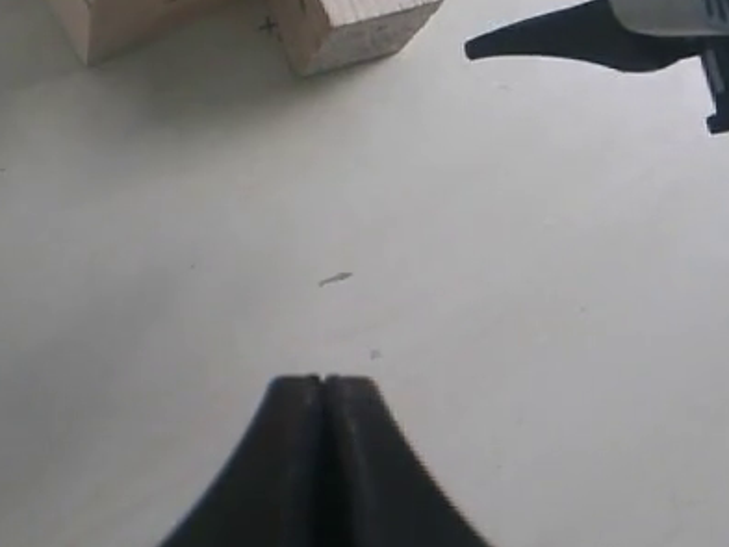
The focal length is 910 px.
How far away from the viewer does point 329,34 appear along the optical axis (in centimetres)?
32.0

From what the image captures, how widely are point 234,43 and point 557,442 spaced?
0.659 ft

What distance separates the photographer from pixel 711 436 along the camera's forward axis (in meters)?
0.389

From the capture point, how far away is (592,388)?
1.233ft

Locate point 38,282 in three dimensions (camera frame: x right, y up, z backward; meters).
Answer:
(-0.113, -0.003, -0.314)

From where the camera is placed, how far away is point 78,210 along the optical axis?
0.323m

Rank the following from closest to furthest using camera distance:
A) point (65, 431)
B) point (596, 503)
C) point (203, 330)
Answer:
point (65, 431), point (203, 330), point (596, 503)

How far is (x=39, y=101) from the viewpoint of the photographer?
1.066 feet

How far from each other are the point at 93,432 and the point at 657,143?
266 mm

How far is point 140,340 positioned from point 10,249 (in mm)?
55

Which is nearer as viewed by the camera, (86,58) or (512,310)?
(86,58)

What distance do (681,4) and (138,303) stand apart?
0.216 m

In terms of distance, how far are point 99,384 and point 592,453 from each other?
19.1 cm

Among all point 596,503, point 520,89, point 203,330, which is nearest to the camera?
point 203,330

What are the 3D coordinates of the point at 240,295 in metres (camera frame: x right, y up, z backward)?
(-0.046, -0.008, -0.336)

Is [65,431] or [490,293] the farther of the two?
[490,293]

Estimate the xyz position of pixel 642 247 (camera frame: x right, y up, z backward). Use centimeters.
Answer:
(11.8, 1.2, -39.6)

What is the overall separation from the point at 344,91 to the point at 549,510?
181mm

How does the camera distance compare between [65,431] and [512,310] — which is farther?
[512,310]

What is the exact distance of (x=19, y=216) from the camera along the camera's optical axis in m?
0.316

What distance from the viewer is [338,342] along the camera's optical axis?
0.345 m

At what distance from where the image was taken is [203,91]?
34.6 cm

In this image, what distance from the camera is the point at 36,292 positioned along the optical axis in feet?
1.028
